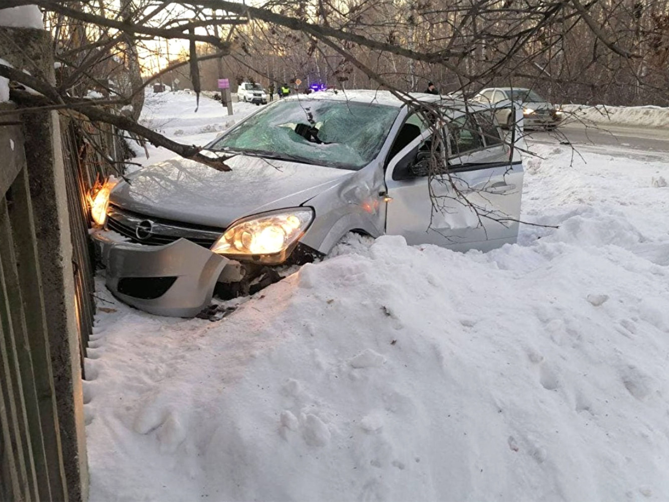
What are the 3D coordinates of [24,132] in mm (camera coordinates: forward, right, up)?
(1788, -981, 375)

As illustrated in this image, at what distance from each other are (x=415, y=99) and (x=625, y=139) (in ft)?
53.7

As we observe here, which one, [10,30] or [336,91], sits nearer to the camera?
[10,30]

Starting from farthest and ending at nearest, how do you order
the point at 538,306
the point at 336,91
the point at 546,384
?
the point at 336,91, the point at 538,306, the point at 546,384

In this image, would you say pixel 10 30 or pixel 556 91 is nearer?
pixel 10 30

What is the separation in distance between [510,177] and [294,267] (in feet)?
9.03

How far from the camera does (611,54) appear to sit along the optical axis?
340cm

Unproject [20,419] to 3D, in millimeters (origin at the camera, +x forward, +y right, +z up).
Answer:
(1518, -844, -452)

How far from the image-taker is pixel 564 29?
11.0 feet

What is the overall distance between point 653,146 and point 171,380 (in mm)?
15899

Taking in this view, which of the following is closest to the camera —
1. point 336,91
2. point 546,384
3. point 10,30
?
point 10,30

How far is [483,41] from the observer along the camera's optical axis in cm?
327

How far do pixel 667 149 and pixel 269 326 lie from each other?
14.7 meters

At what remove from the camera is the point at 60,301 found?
1973 mm

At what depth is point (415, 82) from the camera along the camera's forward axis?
5055mm

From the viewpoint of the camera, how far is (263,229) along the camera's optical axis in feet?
12.1

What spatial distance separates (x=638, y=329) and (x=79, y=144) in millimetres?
4442

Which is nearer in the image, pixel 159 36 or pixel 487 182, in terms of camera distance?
pixel 159 36

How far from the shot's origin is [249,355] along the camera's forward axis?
3.07 m

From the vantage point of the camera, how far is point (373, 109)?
5068mm

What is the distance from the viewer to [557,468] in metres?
2.66

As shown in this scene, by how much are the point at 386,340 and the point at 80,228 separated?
7.06 ft

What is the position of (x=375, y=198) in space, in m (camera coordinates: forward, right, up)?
(4.43, 0.32, 0.41)
